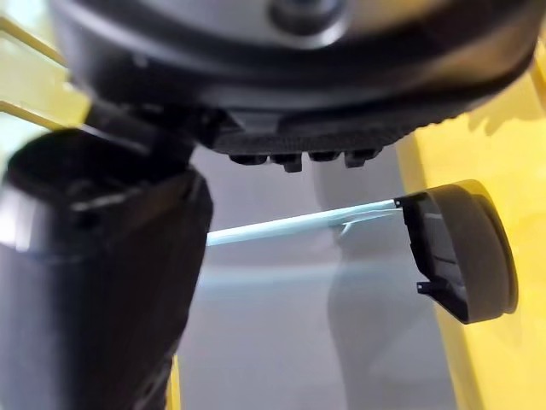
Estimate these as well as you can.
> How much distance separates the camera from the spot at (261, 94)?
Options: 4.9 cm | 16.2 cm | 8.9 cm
4.9 cm
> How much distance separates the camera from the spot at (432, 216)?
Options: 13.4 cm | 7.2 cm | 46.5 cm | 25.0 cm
25.0 cm
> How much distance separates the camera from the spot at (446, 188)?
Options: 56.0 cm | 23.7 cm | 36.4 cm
23.7 cm
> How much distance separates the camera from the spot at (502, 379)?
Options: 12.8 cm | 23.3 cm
23.3 cm
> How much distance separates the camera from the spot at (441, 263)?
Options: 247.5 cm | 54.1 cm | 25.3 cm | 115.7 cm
25.3 cm
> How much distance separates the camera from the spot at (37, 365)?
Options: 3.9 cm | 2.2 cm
3.9 cm
